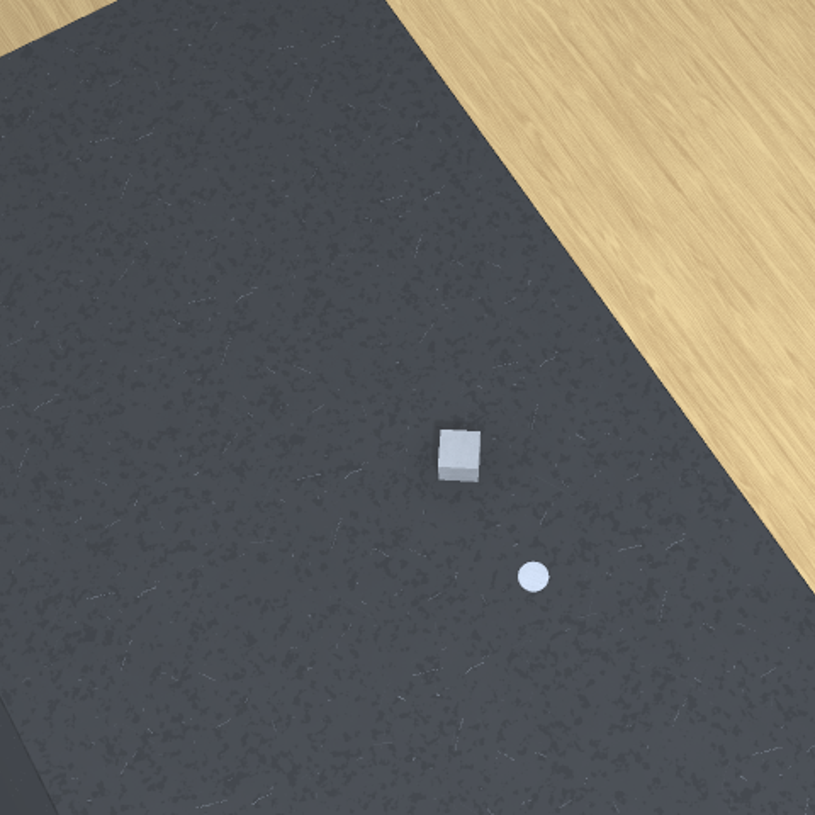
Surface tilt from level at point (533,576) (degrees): 0°
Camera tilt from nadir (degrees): 22°
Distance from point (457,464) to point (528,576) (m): 0.11 m
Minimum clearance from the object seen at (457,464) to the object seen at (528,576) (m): 0.08 m
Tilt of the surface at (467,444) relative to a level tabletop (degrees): 0°
